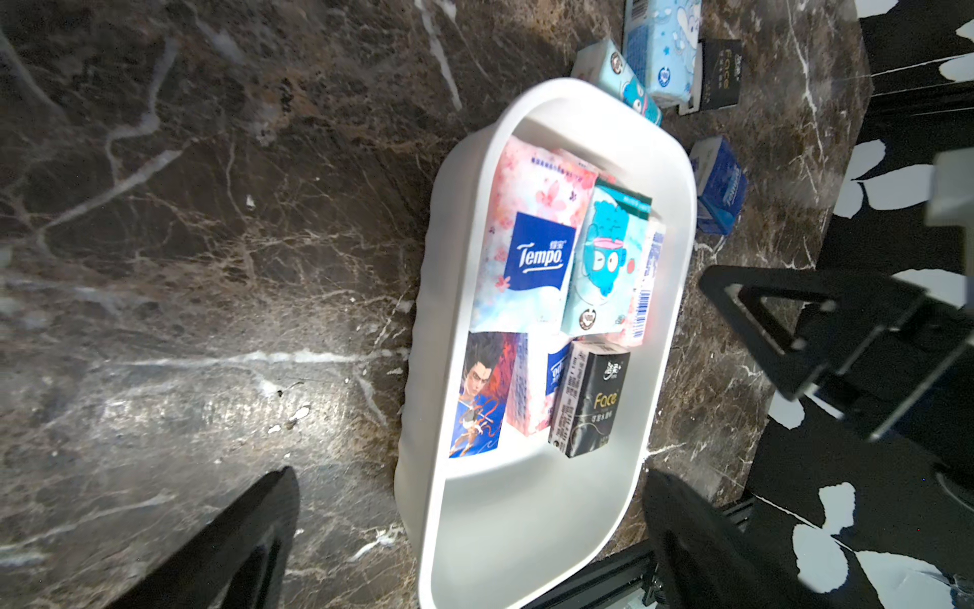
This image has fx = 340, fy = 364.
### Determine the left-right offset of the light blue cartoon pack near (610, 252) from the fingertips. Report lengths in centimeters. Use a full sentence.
To line the gripper up with the light blue cartoon pack near (610, 252), it needs to move 6.5 cm to the right.

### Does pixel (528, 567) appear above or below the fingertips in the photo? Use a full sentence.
In the photo, pixel (528, 567) is below the fingertips.

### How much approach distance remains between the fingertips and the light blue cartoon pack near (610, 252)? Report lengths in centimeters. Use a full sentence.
Depth-wise, along the approach, the light blue cartoon pack near (610, 252) lies in front of the fingers by 9.7 cm.

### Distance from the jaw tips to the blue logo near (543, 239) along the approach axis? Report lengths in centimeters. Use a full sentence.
The blue logo near (543, 239) lies ahead of the gripper tips, along the gripper axis, by 7.5 cm.

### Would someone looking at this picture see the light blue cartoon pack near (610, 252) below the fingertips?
No.

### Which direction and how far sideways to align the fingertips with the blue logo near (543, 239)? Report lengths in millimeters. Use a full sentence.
Centering the tool tip on the blue logo near (543, 239) calls for a sideways translation of 27 mm to the right.

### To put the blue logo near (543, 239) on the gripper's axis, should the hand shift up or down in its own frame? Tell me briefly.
It's up in the gripper's frame.

